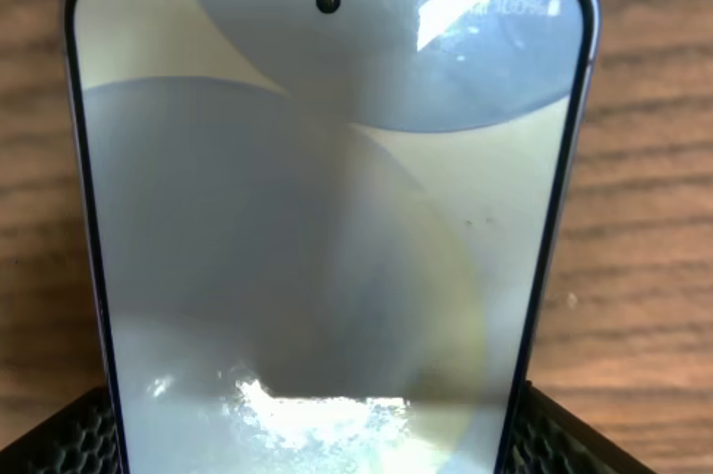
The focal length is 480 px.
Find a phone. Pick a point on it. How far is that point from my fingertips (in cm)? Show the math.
Where the fingertips would meet: pixel (295, 415), depth ≈ 9.5 cm
Phone: pixel (325, 128), depth ≈ 7.0 cm
Ahead = object depth - fingertip depth = 7.0 - 9.5 = -2.5 cm
Right of the fingertips ≈ 0.5 cm
Down from the fingertips ≈ -5.1 cm
Distance = sqrt(ahead^2 + right^2 + down^2) = sqrt((-2.5)^2 + 0.5^2 + (-5.1)^2) = 5.7 cm
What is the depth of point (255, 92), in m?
0.069
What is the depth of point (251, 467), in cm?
8.9
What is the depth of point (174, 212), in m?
0.075
